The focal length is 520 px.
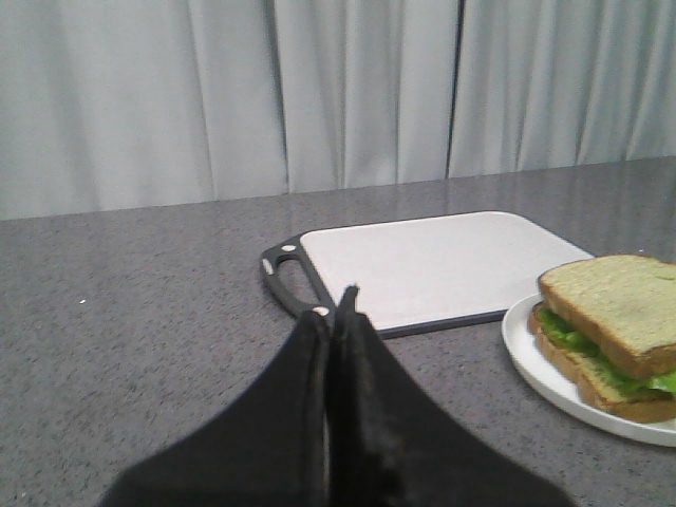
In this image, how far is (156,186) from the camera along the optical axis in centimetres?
75.0

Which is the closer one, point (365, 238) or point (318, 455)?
point (318, 455)

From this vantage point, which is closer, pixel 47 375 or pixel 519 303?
pixel 47 375

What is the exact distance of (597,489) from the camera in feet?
0.974

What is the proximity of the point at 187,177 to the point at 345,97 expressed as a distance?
10.36 inches

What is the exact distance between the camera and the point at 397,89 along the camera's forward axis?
81.6 centimetres

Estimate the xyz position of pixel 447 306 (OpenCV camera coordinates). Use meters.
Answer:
(0.099, 0.070, 0.474)

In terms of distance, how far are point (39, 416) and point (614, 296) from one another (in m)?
0.414

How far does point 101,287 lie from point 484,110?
63.9 cm

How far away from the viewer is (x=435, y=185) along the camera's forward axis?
0.846 metres

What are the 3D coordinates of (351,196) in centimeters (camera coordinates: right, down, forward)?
(1.9, -5.1, 79.2)

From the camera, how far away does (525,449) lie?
0.324 metres

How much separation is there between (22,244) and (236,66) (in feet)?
1.158

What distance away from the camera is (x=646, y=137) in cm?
98.0

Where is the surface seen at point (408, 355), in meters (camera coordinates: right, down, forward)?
(0.056, 0.101, 0.417)

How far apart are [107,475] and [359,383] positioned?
0.290m

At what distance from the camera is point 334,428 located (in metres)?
0.104

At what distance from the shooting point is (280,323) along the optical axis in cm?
46.0

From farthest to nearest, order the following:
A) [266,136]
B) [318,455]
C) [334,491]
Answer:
[266,136] → [334,491] → [318,455]

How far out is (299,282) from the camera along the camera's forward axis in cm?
53.1

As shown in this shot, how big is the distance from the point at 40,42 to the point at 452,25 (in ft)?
1.857

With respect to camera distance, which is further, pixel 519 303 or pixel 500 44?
pixel 500 44

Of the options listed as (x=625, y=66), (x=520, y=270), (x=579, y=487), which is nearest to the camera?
(x=579, y=487)
